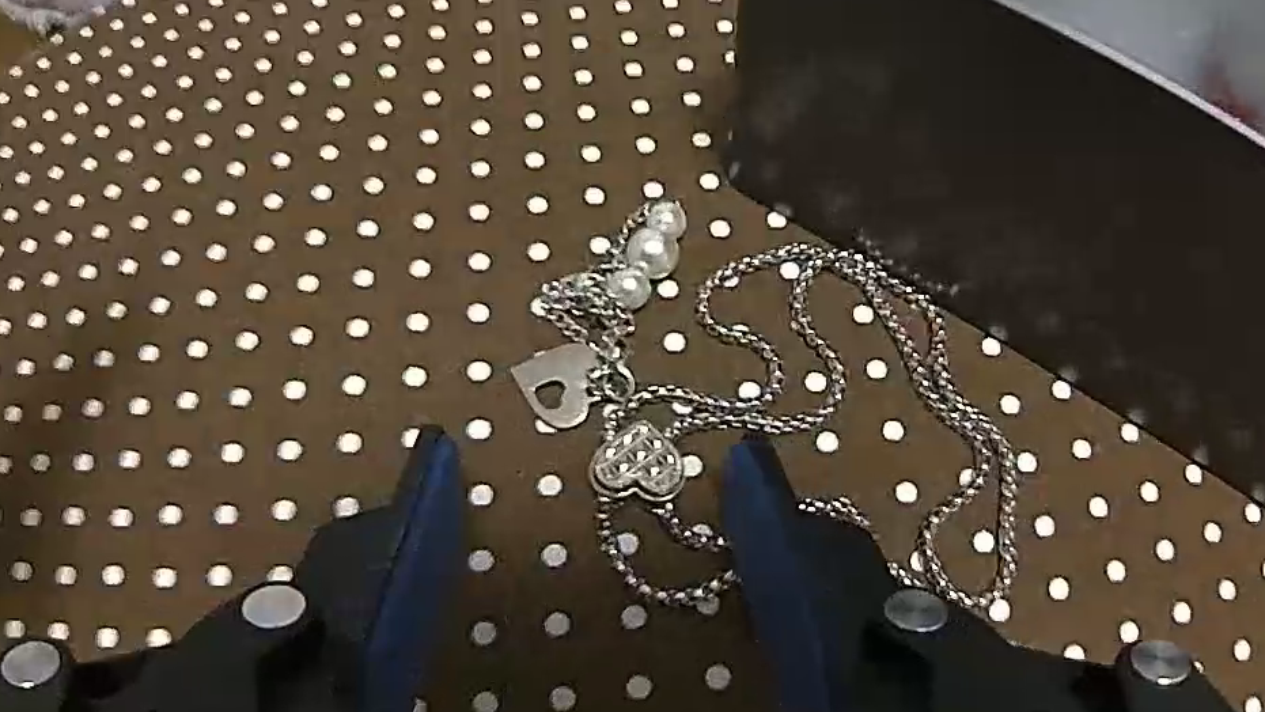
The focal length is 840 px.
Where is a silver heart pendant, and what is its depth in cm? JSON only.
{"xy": [640, 458], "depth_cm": 13.2}
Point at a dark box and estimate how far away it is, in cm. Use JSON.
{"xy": [1161, 127], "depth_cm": 9.3}
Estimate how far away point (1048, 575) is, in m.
0.118
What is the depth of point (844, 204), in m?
0.151
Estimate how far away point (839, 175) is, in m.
0.146
